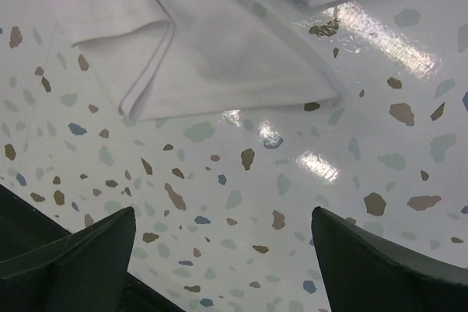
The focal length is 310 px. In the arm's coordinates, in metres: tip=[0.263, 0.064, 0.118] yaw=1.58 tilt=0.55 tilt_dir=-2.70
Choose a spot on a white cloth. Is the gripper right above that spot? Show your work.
White cloth: at (171, 52)
Going straight down, the gripper lands at: (259, 149)
Offset right in the image ≈ -0.072 m
Offset up in the image ≈ 0.075 m
Image right, in the arm's axes = (cos(yaw), sin(yaw)) = (cos(1.58), sin(1.58)) = (-0.009, 1.000)
Image up, in the arm's axes = (-sin(yaw), cos(yaw)) = (-1.000, -0.009)
Move = offset right × image right + offset up × image up = -0.072 × (-0.009, 1.000) + 0.075 × (-1.000, -0.009) = (-0.074, -0.073) m
Target = tip + move = (0.263, 0.064) + (-0.074, -0.073) = (0.189, -0.009) m
Length of the move = √((-0.074)² + (-0.073)²) = 0.104 m
Lined up (within 0.02 m)? 0.104 ≥ 0.02, so no
